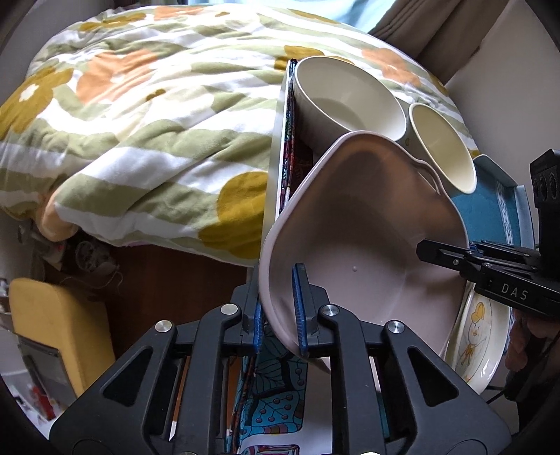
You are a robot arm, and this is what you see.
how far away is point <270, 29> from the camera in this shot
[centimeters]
Approximately 57.0 cm.
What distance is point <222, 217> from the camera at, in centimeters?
It's about 37.0 cm away.
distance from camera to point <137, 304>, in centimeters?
Maybe 71.2 cm.
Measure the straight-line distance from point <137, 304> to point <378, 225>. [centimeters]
Just about 95.1 cm.
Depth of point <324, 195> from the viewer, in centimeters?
I'd say 15.0 cm.
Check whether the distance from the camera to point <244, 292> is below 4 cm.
no
